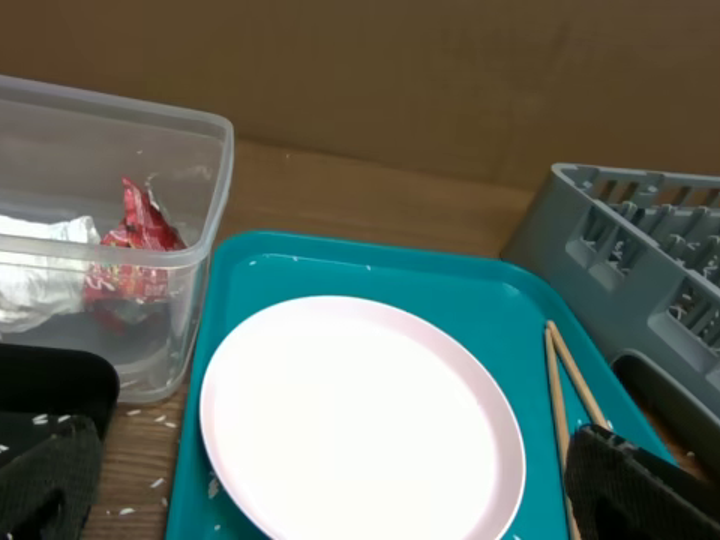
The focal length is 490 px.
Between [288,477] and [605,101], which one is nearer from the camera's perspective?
[288,477]

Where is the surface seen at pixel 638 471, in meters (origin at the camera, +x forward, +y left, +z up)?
(0.076, -0.043, -0.031)

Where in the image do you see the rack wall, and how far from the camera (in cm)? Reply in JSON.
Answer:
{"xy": [672, 278], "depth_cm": 35.7}

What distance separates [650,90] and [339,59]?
0.388 m

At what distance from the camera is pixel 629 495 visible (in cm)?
7.8

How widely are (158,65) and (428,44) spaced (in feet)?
1.000

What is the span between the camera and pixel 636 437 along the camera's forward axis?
0.337 meters

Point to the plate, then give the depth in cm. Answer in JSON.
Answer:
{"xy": [356, 413], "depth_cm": 29.4}

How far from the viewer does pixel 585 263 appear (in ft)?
1.393

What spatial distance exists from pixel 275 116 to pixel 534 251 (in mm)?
334

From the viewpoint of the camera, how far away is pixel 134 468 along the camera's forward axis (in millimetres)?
239

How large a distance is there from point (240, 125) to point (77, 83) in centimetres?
18.7

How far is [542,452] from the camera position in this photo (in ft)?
1.024

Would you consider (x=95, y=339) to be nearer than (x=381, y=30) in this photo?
Yes

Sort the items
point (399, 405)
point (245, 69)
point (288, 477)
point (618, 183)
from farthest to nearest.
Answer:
point (245, 69)
point (618, 183)
point (399, 405)
point (288, 477)

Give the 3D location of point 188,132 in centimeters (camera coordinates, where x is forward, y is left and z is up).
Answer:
(34.7, 12.5, 10.0)

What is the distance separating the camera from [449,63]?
0.568 m

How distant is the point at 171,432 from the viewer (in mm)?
261

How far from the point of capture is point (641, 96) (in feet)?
2.036
